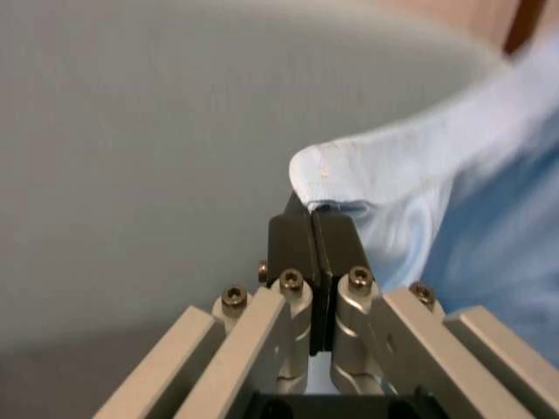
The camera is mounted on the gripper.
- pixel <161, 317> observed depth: 16.6 inches
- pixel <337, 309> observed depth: 3.8 inches
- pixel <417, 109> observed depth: 19.4 inches
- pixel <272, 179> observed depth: 16.9 inches
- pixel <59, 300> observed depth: 14.3 inches
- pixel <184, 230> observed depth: 15.8 inches
